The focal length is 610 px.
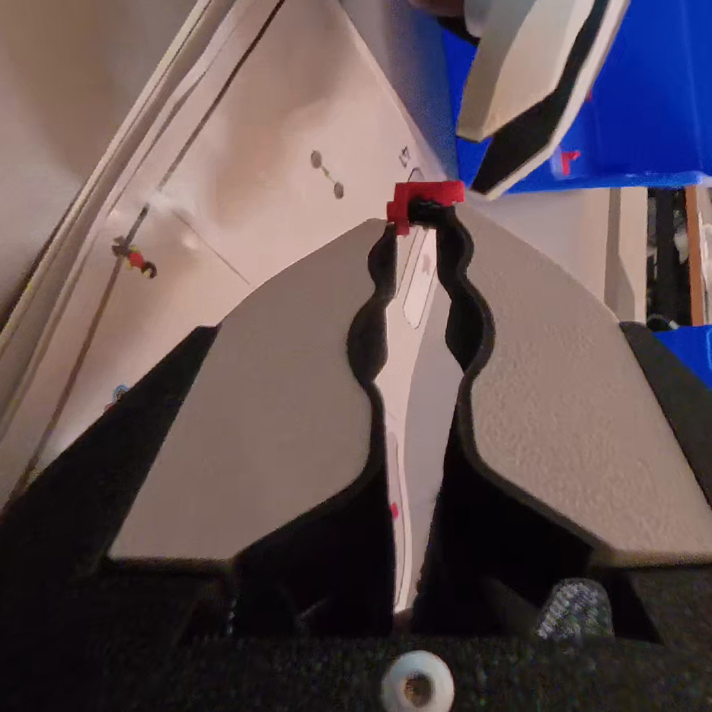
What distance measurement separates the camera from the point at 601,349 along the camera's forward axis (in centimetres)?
8.6

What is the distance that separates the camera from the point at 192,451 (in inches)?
3.15

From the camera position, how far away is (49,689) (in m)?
0.062

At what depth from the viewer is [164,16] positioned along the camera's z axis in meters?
0.140

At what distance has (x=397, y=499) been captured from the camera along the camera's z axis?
222mm

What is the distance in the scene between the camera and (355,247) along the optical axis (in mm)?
113

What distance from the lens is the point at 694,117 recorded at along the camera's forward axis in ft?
1.387

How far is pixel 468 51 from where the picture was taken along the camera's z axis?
0.252 m

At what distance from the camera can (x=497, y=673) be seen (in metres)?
0.054
